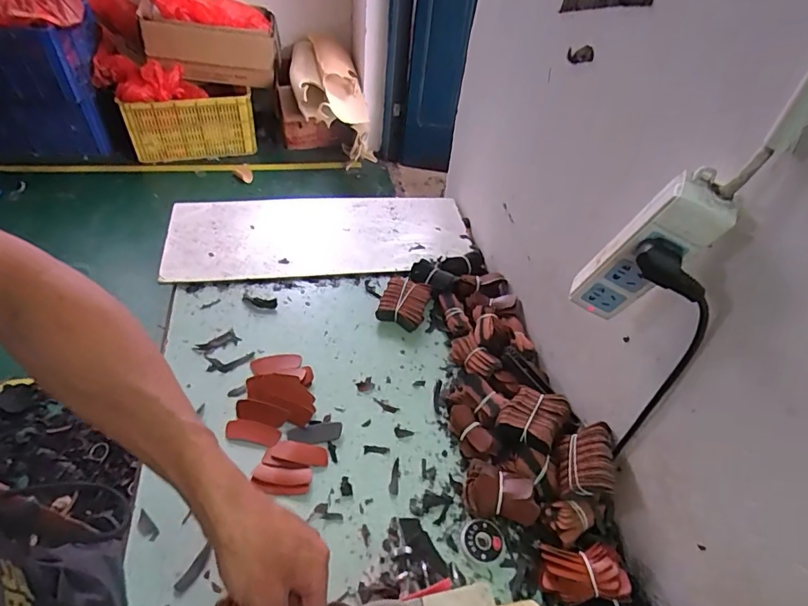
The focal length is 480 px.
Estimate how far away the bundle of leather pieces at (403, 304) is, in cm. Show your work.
Edges: (423, 283), (405, 330)
Actual size ≈ 8.4 cm
Size in pixels = √((423 − 405)² + (330 − 283)²) = 50 px
Distance from the camera = focal length × actual size ÷ size in pixels = 480 × 8.4 ÷ 50 = 80.6 cm
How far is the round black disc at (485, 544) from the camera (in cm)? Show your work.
Edges: (460, 541), (504, 541)
Actual size ≈ 5.2 cm
Size in pixels = 504 − 460 = 44 px
Distance from the camera = focal length × actual size ÷ size in pixels = 480 × 5.2 ÷ 44 = 56.7 cm
